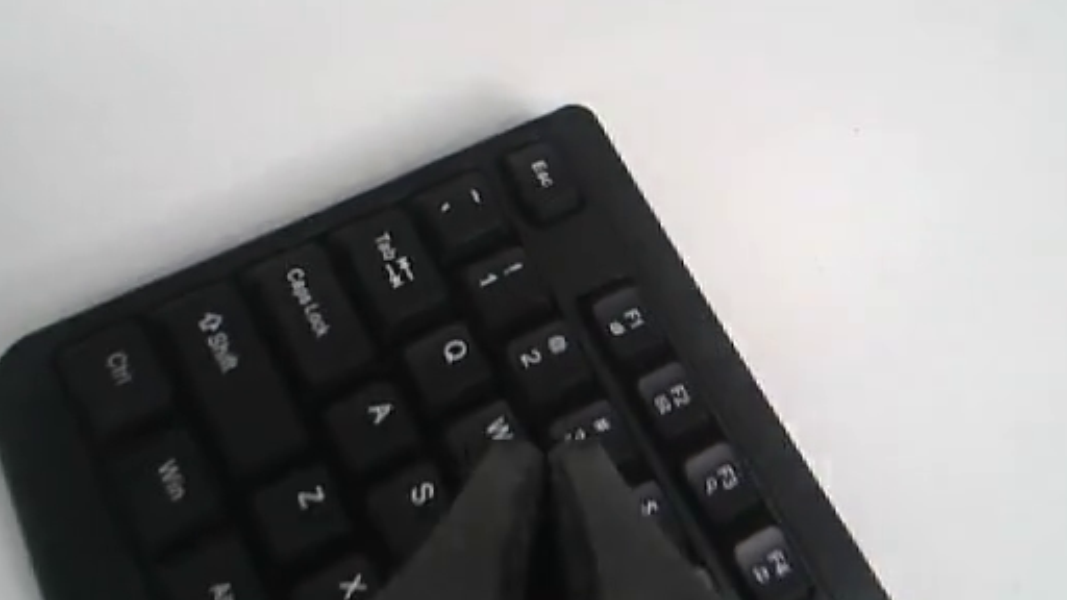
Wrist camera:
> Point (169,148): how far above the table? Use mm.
0 millimeters
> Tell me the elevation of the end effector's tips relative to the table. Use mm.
98 millimeters
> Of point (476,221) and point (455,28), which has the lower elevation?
Point (455,28)
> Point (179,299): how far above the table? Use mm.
19 millimeters
